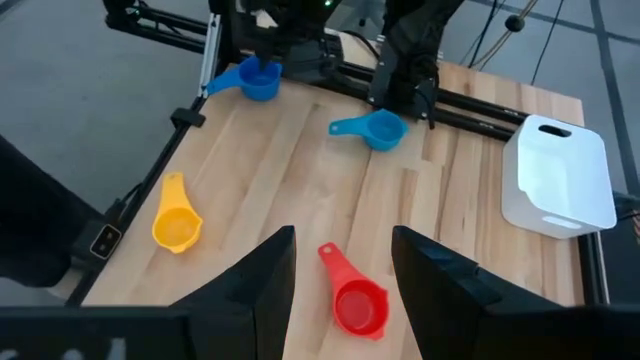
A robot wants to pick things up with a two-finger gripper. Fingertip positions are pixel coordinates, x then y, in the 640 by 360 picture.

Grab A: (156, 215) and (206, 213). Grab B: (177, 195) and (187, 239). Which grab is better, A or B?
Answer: A

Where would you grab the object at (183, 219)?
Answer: [[151, 239], [194, 197]]

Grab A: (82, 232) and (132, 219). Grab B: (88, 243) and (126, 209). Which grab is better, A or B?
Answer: A

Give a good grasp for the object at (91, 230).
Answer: [[100, 212], [111, 262]]

